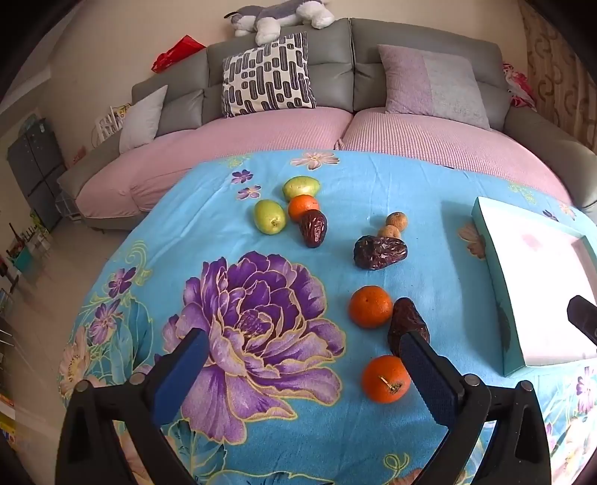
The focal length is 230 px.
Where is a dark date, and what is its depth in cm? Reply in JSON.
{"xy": [374, 251], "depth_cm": 20.6}
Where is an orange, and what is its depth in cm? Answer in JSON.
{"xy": [386, 379], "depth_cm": 13.0}
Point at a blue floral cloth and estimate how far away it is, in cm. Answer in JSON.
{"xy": [276, 406], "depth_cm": 14.8}
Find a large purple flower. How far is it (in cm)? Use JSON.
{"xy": [260, 309], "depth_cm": 20.7}
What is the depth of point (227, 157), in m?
0.456
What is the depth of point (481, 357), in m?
0.142
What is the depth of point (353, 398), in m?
0.147
